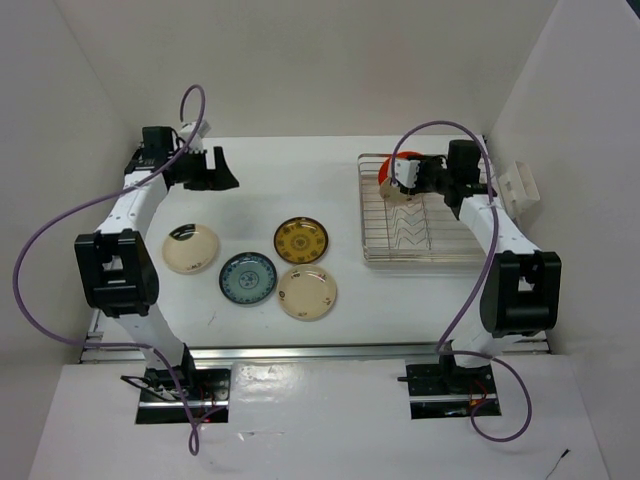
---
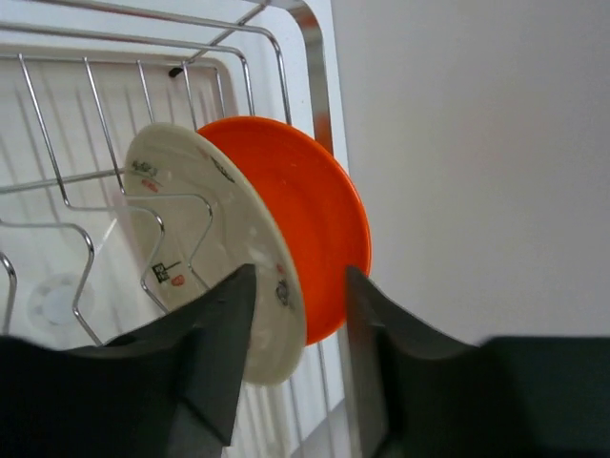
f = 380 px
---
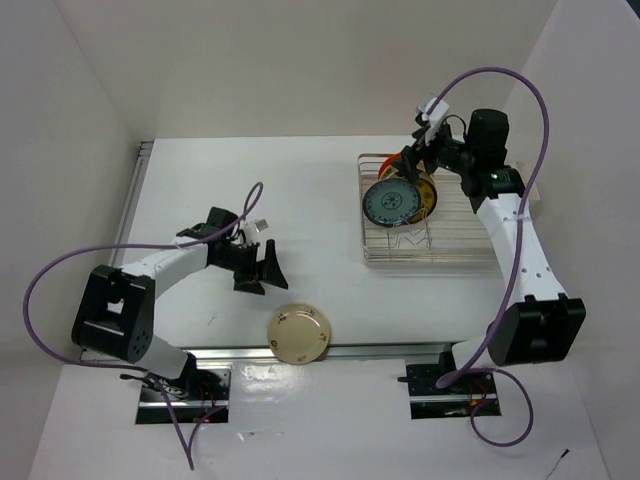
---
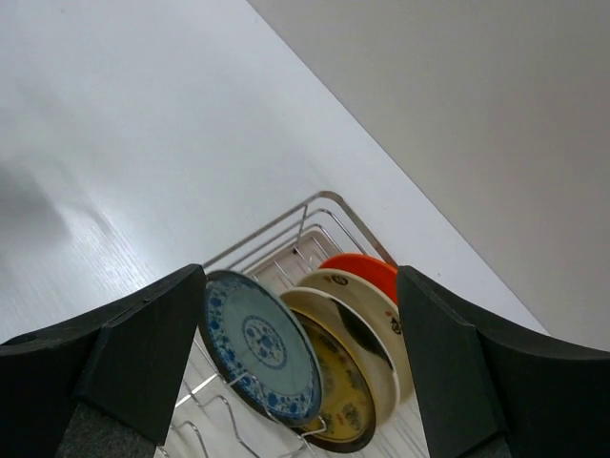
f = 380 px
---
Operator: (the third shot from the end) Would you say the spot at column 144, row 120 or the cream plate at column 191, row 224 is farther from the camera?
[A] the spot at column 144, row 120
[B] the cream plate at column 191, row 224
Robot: A
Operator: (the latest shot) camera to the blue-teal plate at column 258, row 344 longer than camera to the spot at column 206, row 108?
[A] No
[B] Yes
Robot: A
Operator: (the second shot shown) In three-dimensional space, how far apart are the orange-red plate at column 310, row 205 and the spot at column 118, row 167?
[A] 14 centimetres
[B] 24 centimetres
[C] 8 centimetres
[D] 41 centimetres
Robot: A
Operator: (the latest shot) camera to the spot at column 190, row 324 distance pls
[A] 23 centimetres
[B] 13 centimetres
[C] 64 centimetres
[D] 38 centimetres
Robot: B
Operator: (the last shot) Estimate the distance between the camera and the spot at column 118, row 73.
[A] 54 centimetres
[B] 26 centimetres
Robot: A
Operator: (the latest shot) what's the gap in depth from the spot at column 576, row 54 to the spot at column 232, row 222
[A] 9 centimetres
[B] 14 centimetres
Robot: B
